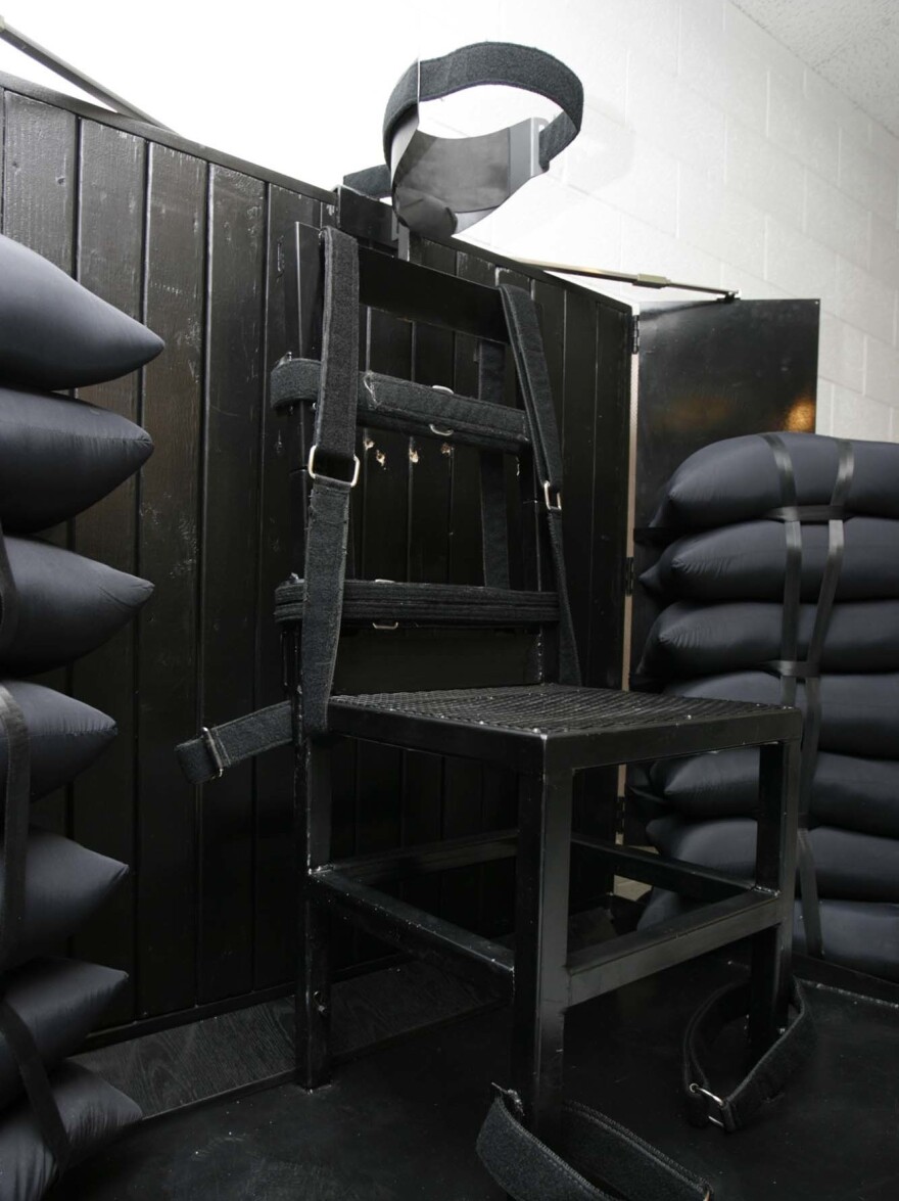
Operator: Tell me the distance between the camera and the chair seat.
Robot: Close to 1.24 metres.
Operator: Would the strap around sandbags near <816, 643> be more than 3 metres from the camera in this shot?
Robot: no
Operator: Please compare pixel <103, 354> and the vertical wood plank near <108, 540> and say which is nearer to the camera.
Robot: Pixel <103, 354> is closest.
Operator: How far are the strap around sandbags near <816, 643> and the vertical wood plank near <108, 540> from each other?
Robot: About 1.12 metres.
